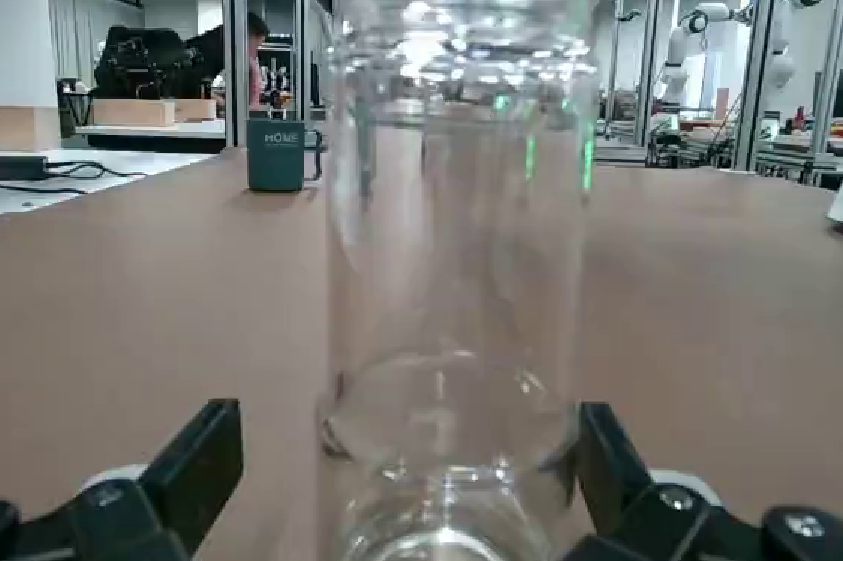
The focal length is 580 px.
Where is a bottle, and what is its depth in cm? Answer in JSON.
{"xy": [466, 78], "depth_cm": 10.5}
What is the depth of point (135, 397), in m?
0.263
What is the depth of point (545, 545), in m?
0.137
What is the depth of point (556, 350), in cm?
12.5
